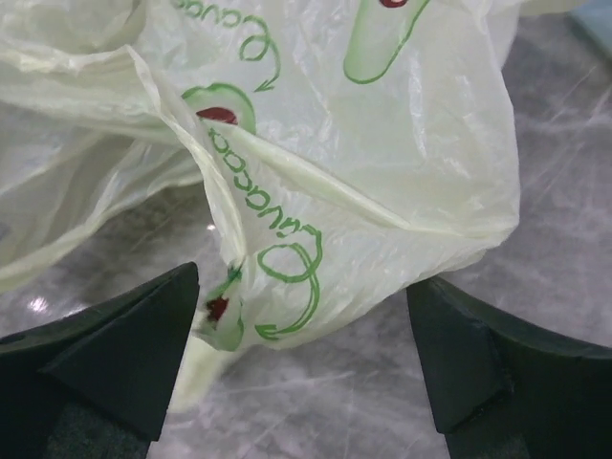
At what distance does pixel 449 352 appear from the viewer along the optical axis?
10.2cm

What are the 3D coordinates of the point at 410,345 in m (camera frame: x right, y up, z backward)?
(0.064, -0.077, -0.245)

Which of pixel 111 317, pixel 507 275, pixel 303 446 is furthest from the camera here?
pixel 507 275

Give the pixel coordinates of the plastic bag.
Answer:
[382, 143]

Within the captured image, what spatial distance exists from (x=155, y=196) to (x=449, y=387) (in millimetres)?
226

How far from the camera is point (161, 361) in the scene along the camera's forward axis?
4.51 inches

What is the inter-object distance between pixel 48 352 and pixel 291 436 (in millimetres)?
200

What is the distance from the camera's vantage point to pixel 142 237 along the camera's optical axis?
0.837 feet

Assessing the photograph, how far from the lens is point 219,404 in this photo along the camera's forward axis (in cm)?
23.6

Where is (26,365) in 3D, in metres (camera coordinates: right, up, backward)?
(-0.048, -0.023, -0.062)

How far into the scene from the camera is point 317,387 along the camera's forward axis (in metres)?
0.24

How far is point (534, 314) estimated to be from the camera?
9.82 inches

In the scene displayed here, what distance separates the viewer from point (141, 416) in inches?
4.02

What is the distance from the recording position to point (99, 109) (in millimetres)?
153

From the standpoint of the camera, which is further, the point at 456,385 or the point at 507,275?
the point at 507,275

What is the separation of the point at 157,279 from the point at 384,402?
0.577ft

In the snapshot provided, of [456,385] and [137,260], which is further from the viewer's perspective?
[137,260]

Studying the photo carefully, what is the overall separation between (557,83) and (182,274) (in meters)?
0.30
